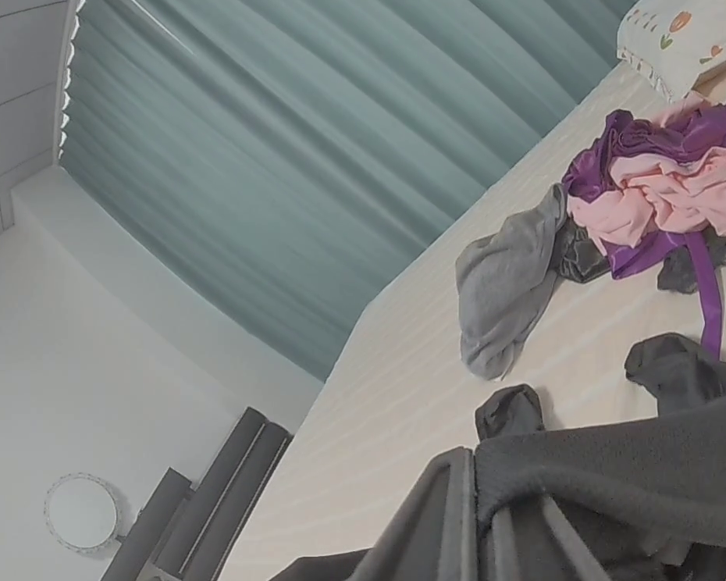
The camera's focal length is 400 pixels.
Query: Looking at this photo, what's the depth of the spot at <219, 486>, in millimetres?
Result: 2523 millimetres
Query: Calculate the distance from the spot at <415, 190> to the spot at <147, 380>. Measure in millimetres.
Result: 2400 millimetres
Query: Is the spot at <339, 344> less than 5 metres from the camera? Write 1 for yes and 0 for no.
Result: 1
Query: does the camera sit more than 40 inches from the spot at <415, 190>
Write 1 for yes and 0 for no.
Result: 1
